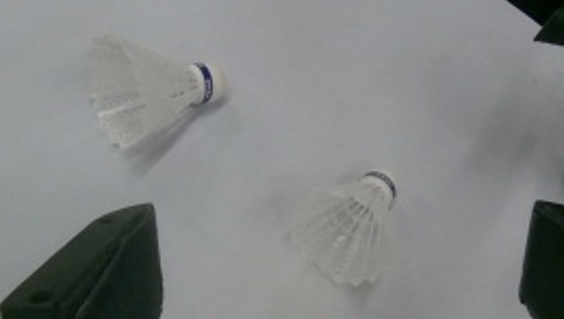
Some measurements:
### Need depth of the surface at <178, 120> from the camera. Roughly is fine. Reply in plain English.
The distance from the camera to the surface at <178, 120> is 31 centimeters.

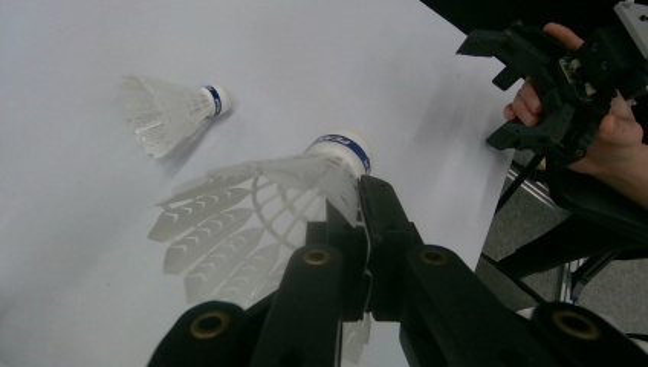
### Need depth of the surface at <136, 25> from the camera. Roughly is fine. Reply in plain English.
The distance from the camera to the surface at <136, 25> is 31 centimeters.

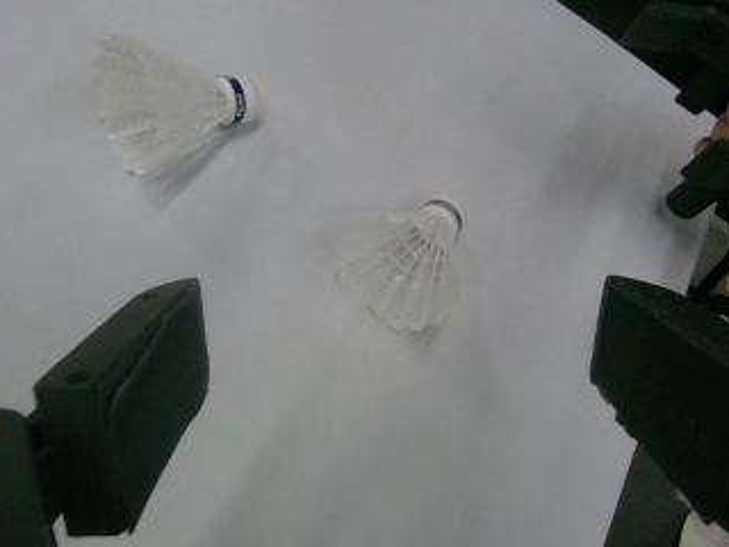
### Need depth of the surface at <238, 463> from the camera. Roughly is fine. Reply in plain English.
The distance from the camera to the surface at <238, 463> is 21 centimeters.

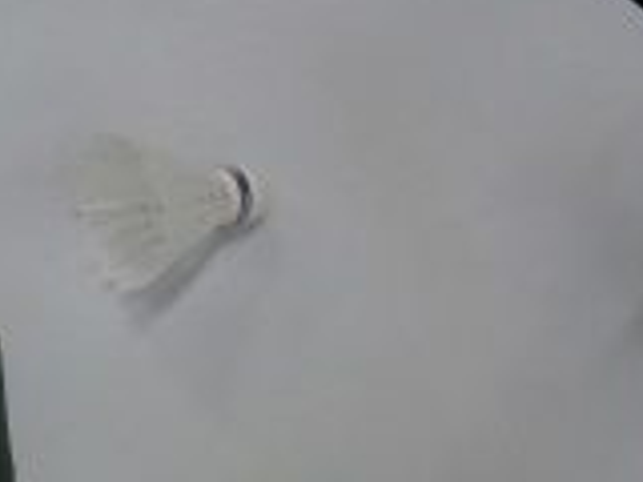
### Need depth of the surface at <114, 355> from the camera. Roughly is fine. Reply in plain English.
The distance from the camera to the surface at <114, 355> is 35 centimeters.

